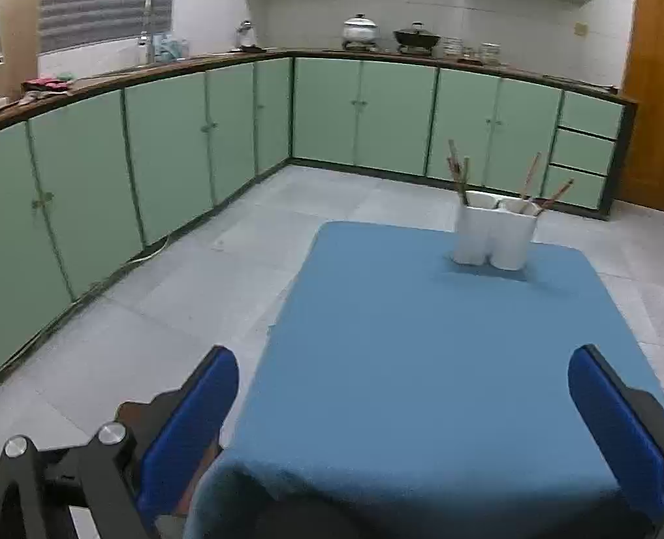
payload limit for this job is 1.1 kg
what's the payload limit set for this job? 1.1 kg
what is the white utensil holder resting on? the cloth-covered table
Depth-wise, how much farther is the spot at column 458, row 92 than the white two-compartment utensil holder seen at column 493, row 233, in mm? A rough figure will do. Say it as you would aloud. One thousand three hundred seventy-nine millimetres.
how much further back is the spot at column 606, row 244 compared to the spot at column 111, row 126
Answer in mm. A rough figure will do. Say it as you would aloud. Five hundred forty-seven millimetres.
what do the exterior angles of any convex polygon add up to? they always add up to 360 degrees, taking one at each vertex.
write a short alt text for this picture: a gripper reaches over a table in a tiled kitchen with a long run of cabinets along the walls.
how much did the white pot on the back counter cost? can't tell from a photo
